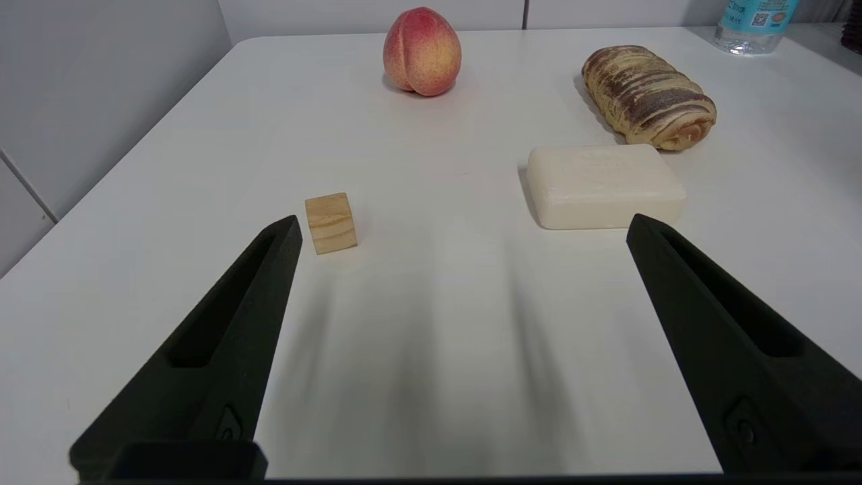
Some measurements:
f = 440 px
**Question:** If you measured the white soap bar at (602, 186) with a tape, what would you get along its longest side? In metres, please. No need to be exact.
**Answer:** 0.09 metres

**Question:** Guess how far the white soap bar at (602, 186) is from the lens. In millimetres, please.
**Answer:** 261 millimetres

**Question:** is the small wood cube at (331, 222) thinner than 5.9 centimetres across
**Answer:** Yep

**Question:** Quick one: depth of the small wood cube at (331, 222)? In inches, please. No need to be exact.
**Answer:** 10 inches

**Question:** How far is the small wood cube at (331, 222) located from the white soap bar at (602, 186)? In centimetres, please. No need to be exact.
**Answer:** 16 centimetres

